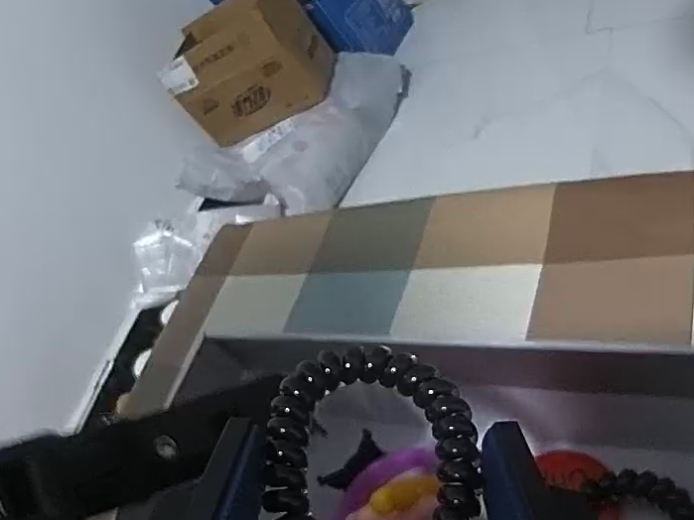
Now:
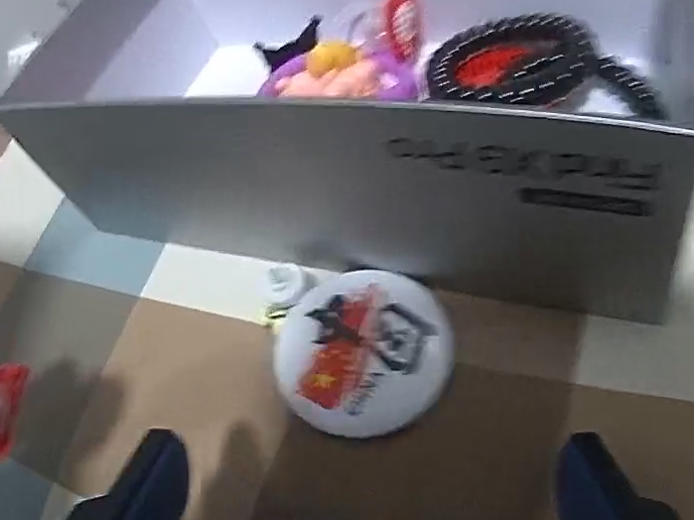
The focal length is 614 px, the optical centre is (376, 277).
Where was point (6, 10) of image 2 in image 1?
[126, 200]
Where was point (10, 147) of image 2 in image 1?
hidden
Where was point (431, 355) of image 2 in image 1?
out of view
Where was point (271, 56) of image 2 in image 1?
[340, 472]
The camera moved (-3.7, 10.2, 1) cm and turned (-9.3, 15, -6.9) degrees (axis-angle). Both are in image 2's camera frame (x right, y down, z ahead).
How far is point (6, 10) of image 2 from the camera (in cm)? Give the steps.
Match in image 1: (126, 200)
Lens distortion: too large to triangulate
Estimated depth ≈ 87.3 cm
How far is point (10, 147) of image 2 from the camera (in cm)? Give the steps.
Match in image 1: hidden, so can't triangulate
Estimated depth ≈ 24.2 cm
